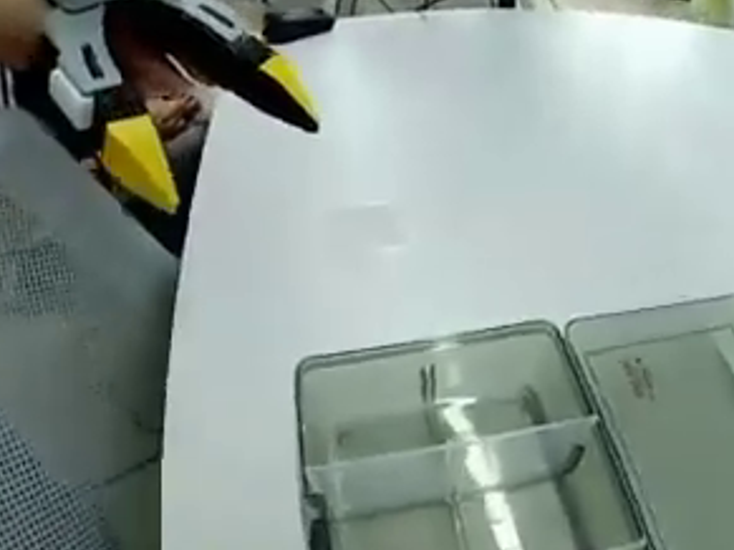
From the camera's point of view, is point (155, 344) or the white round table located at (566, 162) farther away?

white round table located at (566, 162)

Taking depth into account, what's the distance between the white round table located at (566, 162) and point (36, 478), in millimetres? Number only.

419

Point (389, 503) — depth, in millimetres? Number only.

214

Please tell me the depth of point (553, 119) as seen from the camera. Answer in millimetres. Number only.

454

